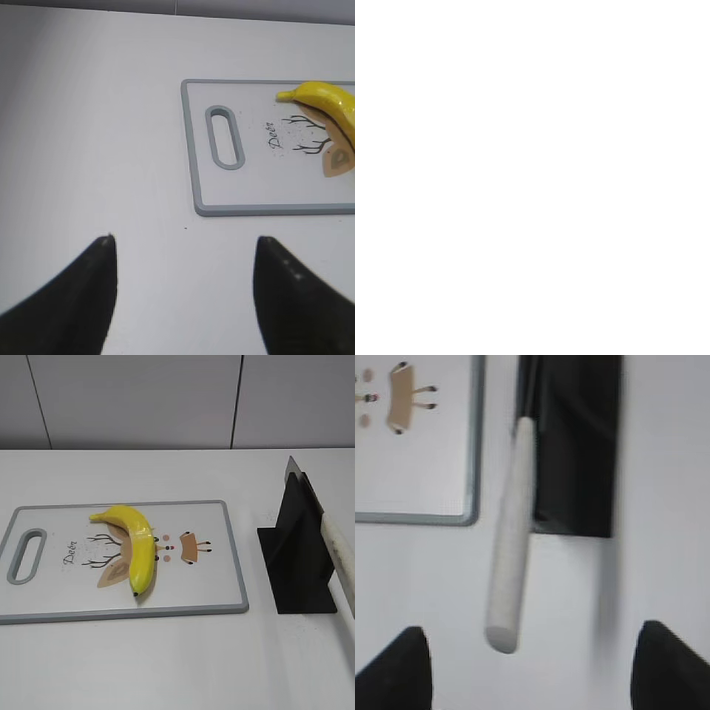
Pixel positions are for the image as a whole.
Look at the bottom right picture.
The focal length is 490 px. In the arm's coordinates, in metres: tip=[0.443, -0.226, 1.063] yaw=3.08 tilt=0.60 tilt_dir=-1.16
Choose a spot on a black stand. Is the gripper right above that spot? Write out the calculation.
Black stand: at (575, 451)
Where the gripper would land: (631, 626)
Gap right in the picture: about -0.034 m
Gap up in the picture: about 0.133 m
Picture right, in the arm's axes = (cos(yaw), sin(yaw)) = (cos(3.08), sin(3.08)) = (-0.998, 0.062)
Picture up, in the arm's axes = (-sin(yaw), cos(yaw)) = (-0.062, -0.998)
Move = gap right * picture right + gap up * picture up = -0.034 * (-0.998, 0.062) + 0.133 * (-0.062, -0.998) = (0.026, -0.135) m
New position = tip + move = (0.443, -0.226) + (0.026, -0.135) = (0.469, -0.361) m
Length of the move = sqrt(0.026^2 + (-0.135)^2) = 0.137 m
Lined up (within 0.02 m)? 0.137 >= 0.02, so no
